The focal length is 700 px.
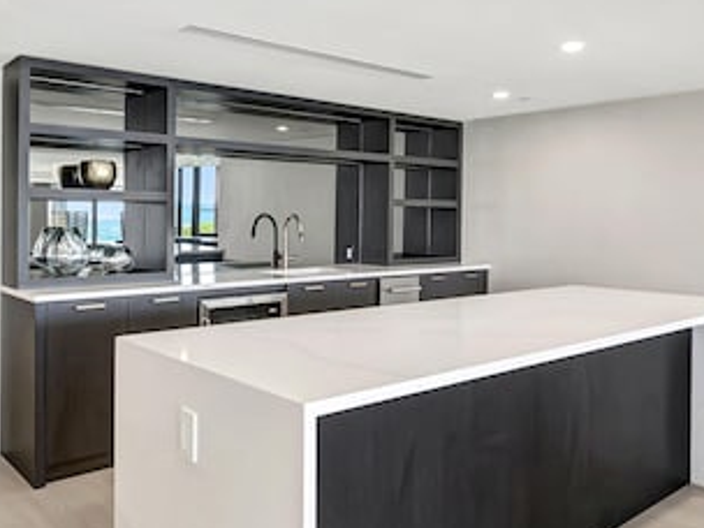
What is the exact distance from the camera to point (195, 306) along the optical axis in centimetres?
402

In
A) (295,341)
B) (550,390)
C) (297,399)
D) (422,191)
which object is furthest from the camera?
(422,191)

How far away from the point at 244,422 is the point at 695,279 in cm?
382

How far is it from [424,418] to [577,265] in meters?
3.50

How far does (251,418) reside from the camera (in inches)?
67.4

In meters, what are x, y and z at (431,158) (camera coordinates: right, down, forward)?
(0.68, -0.91, 5.94)

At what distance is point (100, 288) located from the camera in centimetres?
372

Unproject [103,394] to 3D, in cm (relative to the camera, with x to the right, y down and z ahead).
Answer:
(-133, 69, 370)

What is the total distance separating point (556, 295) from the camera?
3601 mm

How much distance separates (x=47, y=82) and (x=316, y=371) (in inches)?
113

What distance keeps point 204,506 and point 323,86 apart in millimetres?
3016

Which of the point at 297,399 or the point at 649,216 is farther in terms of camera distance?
the point at 649,216

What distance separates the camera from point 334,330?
2474 mm

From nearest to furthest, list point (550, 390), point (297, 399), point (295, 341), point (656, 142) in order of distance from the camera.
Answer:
point (297, 399) < point (295, 341) < point (550, 390) < point (656, 142)

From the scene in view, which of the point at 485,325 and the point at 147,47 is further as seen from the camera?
the point at 147,47

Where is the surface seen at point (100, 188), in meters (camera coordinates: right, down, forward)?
(-1.56, -0.47, 4.23)

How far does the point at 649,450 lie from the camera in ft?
10.8

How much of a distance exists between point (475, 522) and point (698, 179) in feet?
10.4

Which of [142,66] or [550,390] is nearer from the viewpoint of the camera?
[550,390]

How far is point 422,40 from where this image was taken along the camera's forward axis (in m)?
3.22

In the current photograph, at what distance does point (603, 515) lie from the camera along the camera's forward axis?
3004 mm

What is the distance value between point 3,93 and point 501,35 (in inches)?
106

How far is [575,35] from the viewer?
3.15 metres
